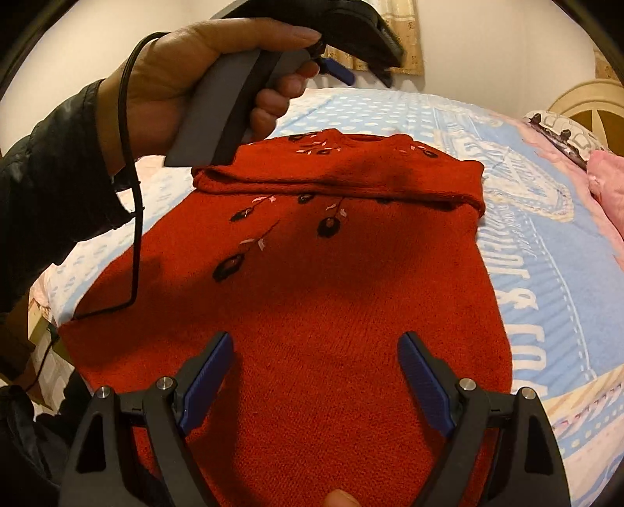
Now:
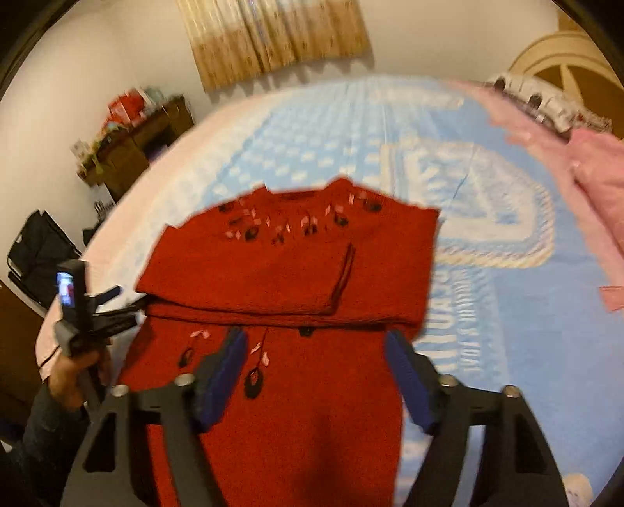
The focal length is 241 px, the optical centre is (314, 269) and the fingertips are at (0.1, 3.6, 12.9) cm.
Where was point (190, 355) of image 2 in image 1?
[249, 212]
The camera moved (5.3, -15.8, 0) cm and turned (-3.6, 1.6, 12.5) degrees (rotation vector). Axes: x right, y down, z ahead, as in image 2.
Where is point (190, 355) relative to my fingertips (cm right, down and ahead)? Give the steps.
In image 1: (249, 212)
Lens distortion: too large to triangulate
Depth ≈ 24.0 cm
Right of the camera ≈ -14.3 cm
Down from the camera ≈ 9.9 cm
Offset = (right, down, depth) - fingertips = (-14.3, 9.9, 24.0) - (0.1, 3.6, 12.9) = (-14.4, 6.3, 11.1) cm
Between the fingers? no
